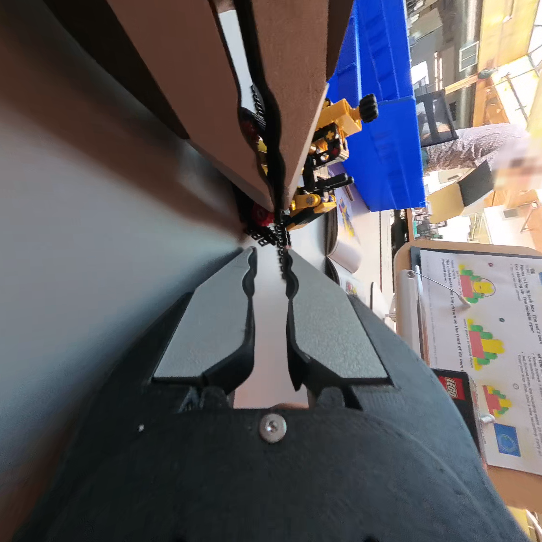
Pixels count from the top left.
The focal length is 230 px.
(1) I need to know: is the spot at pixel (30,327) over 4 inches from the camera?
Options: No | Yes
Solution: No
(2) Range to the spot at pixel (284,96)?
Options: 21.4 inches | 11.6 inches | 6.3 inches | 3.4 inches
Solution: 3.4 inches
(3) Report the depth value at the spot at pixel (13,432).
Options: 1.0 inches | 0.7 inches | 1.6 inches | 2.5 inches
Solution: 2.5 inches
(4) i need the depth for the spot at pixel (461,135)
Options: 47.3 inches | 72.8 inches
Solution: 72.8 inches
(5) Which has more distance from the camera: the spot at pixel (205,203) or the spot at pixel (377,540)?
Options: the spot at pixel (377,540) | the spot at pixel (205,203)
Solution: the spot at pixel (205,203)
